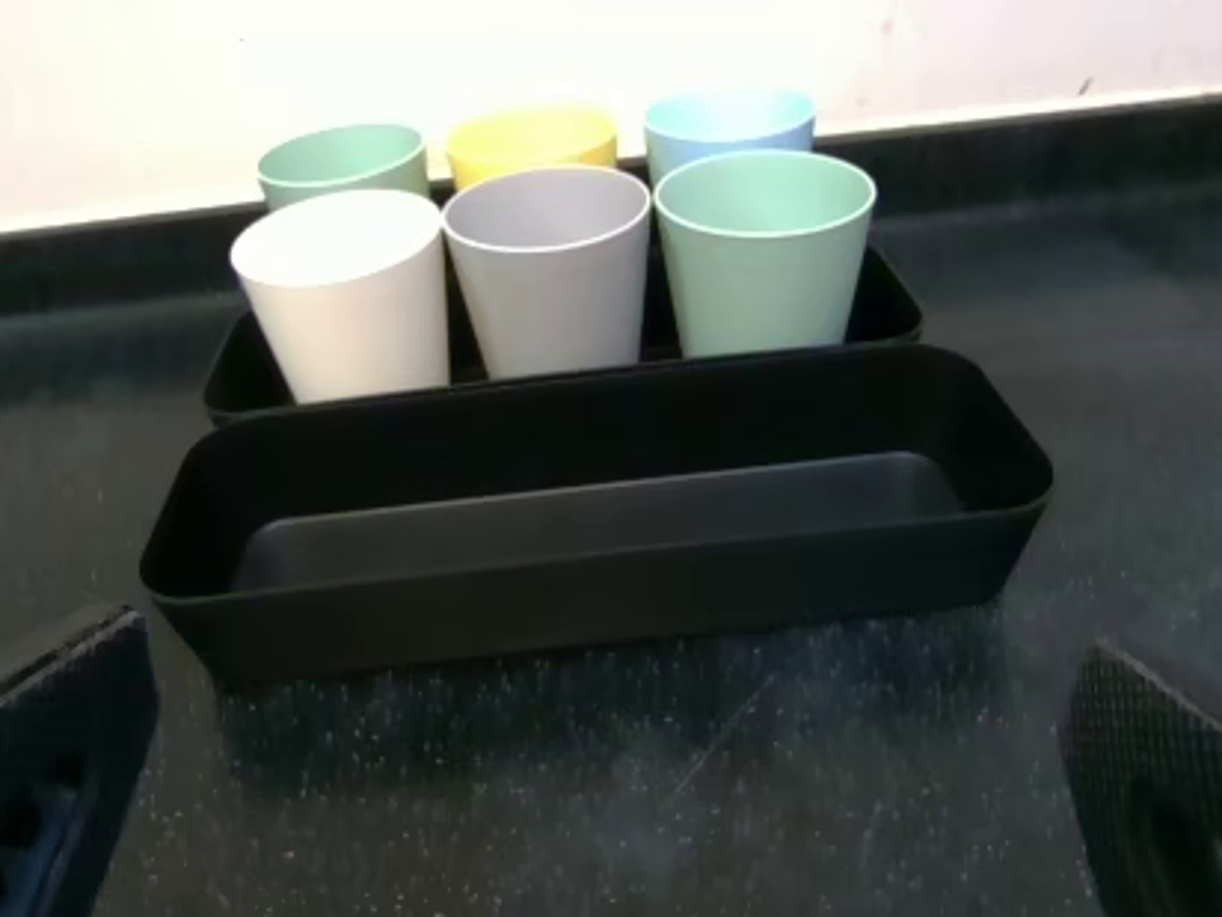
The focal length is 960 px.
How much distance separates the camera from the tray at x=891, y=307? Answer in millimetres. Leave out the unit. 385
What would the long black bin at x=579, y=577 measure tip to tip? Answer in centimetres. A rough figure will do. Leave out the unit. 28
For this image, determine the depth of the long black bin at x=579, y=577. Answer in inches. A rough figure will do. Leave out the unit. 11
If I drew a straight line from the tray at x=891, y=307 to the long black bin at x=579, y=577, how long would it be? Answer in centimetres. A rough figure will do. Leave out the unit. 19
